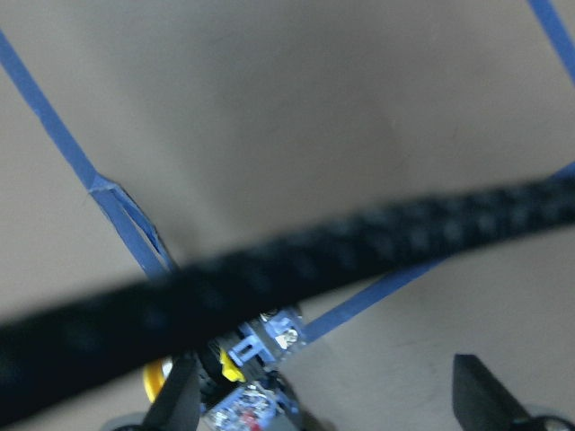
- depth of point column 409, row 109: 8.5 in.
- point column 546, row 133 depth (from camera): 8.6 in.
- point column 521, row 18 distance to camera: 8.3 in.
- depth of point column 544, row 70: 8.4 in.
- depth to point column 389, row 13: 8.3 in.
